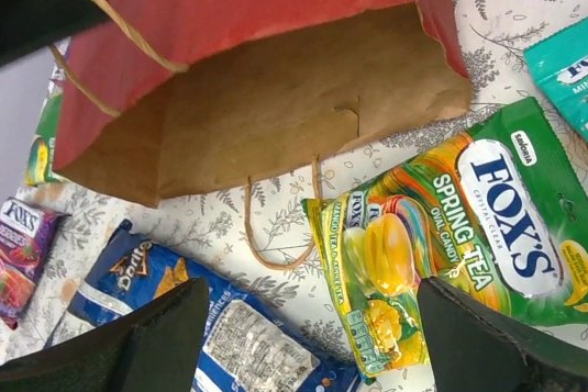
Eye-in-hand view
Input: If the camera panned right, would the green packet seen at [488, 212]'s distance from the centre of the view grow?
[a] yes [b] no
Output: [b] no
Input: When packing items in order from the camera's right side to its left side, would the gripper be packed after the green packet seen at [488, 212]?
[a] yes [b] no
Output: [a] yes
